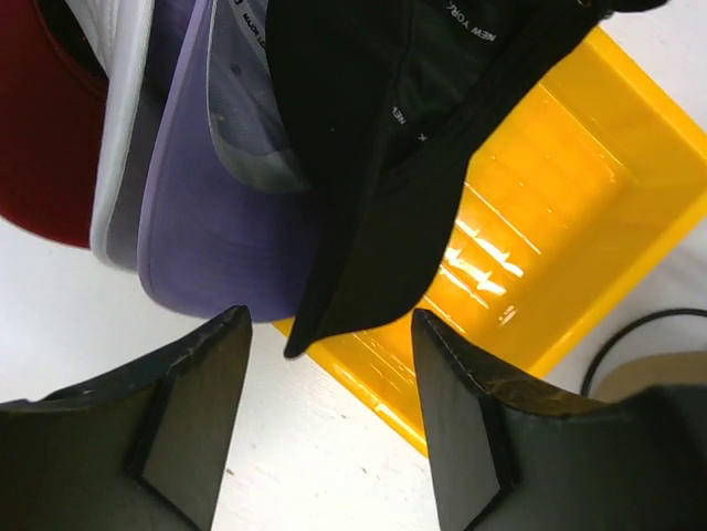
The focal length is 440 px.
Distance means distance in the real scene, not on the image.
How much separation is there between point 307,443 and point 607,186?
288 mm

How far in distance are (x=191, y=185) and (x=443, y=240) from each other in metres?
0.180

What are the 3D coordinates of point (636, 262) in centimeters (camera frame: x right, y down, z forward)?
(17.2, -0.4, 25.3)

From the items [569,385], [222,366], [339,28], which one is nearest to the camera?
[222,366]

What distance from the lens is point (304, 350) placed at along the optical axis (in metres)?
0.187

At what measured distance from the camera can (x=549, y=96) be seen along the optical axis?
29.2 centimetres

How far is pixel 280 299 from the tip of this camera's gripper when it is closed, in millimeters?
101

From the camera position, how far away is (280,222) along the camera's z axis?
249 mm

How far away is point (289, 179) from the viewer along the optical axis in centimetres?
25.9

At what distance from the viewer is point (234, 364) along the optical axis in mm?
133

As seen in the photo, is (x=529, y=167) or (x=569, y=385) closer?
(x=529, y=167)

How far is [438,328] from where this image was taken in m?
0.120

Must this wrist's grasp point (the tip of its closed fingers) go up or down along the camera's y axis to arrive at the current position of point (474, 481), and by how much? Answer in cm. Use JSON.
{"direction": "down", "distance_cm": 2.2}

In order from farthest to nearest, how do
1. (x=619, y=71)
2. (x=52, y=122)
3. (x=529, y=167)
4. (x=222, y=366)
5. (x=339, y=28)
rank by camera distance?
(x=529, y=167)
(x=619, y=71)
(x=52, y=122)
(x=339, y=28)
(x=222, y=366)

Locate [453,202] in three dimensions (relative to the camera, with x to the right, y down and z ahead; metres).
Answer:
(0.074, -0.045, 0.295)

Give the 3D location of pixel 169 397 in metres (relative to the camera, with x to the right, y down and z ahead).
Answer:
(-0.034, 0.025, 0.085)

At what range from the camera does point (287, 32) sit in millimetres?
175

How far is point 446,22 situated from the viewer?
27.0cm

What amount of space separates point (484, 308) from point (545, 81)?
159 millimetres

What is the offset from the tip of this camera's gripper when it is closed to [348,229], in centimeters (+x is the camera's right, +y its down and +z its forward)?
(0.7, -3.2, 2.1)

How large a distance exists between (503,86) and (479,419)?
258 mm

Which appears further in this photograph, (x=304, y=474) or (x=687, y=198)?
(x=304, y=474)

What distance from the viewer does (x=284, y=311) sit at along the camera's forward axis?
0.247 meters

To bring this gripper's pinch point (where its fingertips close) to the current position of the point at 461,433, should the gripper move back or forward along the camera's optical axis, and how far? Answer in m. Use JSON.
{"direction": "back", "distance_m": 0.063}

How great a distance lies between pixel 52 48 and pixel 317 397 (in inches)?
10.37

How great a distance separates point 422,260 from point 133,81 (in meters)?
0.208
